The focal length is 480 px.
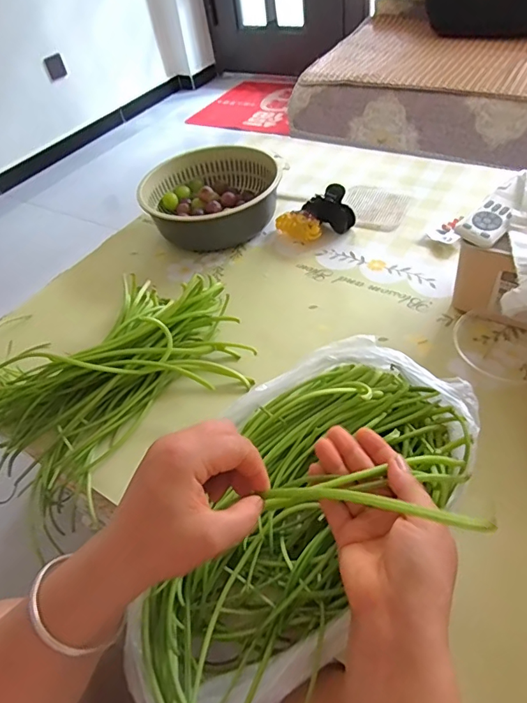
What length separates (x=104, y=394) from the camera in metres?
0.541

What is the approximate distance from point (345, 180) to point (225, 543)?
0.722 m

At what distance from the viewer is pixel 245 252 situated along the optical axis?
29.25 inches

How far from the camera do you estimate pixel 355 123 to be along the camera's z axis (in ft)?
4.345

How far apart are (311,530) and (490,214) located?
39.2cm

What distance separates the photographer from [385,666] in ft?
0.899

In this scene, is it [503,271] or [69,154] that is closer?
[503,271]

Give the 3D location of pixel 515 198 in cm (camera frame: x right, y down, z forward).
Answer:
(28.6, -17.4, 53.7)

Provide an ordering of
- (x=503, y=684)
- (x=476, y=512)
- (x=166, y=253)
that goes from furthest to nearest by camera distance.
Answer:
(x=166, y=253), (x=476, y=512), (x=503, y=684)

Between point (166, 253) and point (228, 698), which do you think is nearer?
point (228, 698)

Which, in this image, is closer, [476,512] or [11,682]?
[11,682]

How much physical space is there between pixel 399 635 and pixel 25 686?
23.1cm

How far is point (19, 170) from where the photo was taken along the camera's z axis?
214.4cm

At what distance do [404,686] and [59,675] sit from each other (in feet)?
0.704

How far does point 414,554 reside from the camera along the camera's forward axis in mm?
294

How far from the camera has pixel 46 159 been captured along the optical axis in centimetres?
224.3

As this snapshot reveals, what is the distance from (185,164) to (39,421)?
51.9 cm

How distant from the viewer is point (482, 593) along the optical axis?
422mm

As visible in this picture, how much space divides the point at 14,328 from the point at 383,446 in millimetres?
546

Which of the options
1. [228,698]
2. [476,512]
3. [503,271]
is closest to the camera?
[228,698]

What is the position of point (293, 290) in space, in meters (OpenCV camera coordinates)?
(0.041, -0.085, 0.660)

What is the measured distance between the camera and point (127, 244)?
2.548 ft

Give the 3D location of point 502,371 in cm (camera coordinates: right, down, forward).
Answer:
(26.2, 2.2, 52.1)
